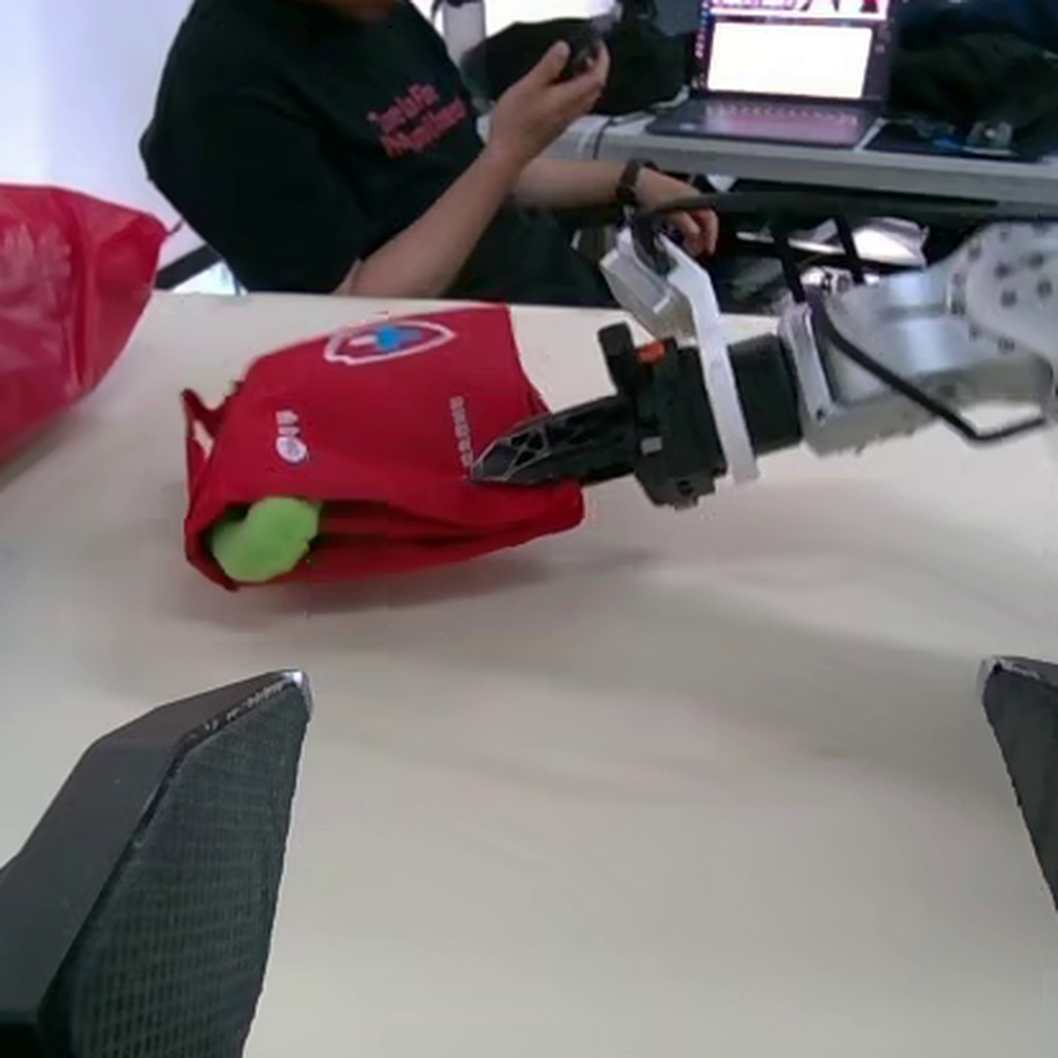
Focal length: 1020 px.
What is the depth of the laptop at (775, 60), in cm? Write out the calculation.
True size ≈ 24.1 cm
Edges: (696, 55), (887, 69)
Size in pixels = √((887 − 696)² + (69 − 55)²) = 192 px
Depth = focal length × true size / size in pixels = 1020 × 24.1 / 192 = 128.0 cm
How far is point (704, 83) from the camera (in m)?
1.32
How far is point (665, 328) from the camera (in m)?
0.41
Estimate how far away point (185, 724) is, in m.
0.08
